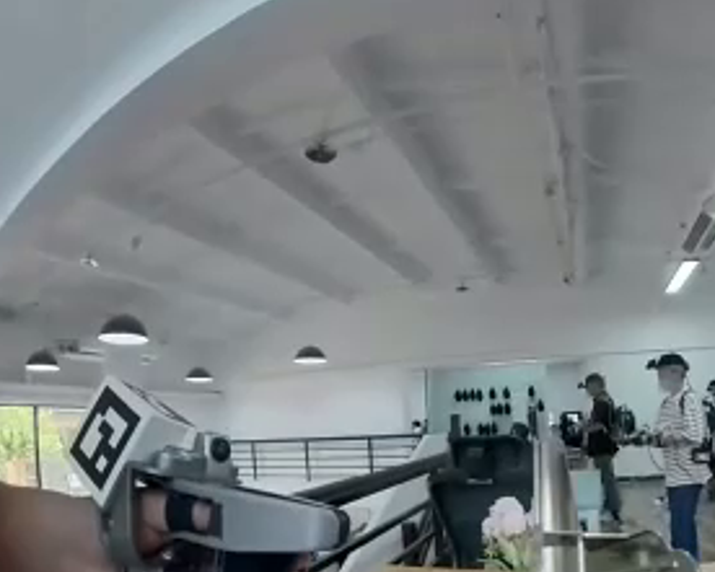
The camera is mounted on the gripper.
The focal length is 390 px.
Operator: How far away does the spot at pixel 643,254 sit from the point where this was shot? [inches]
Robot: 178.6
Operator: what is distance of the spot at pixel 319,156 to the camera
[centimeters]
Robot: 266.3
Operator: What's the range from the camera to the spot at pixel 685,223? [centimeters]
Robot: 356.9
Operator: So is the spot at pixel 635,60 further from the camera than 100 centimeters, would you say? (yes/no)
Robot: Yes
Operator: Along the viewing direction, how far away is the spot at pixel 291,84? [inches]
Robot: 122.6
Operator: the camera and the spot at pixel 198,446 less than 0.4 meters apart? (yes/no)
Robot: Yes
